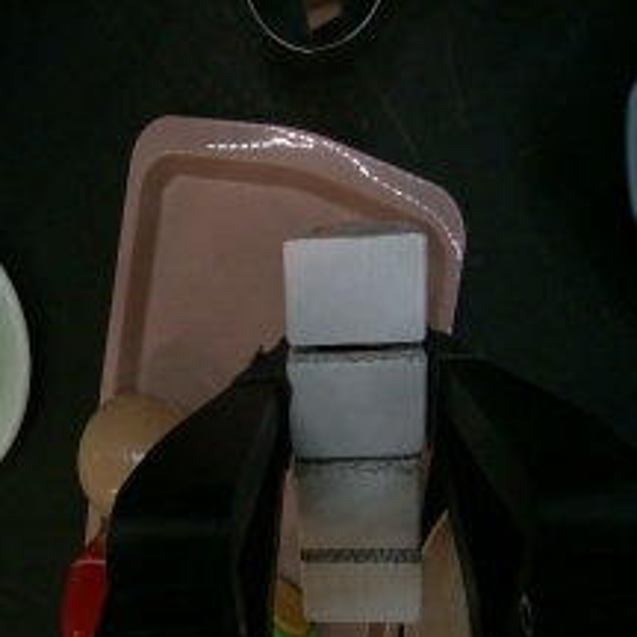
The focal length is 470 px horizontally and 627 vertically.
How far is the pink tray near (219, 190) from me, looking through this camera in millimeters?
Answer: 208 mm
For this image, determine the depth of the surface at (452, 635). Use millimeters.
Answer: 209 mm
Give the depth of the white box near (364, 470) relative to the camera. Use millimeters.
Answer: 114 mm
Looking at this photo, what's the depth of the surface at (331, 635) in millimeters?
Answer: 213 mm
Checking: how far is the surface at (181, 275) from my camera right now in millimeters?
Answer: 212 mm
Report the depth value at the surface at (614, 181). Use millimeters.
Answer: 194 mm
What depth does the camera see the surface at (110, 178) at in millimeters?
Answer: 215 mm
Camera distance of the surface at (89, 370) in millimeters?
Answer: 220 mm
